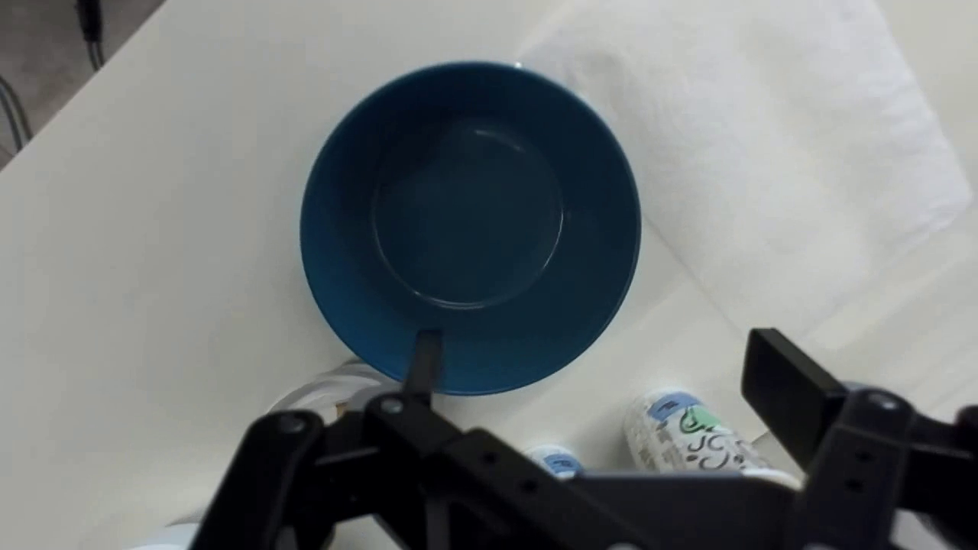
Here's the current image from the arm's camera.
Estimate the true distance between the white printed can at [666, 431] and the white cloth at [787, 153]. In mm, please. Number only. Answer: 197
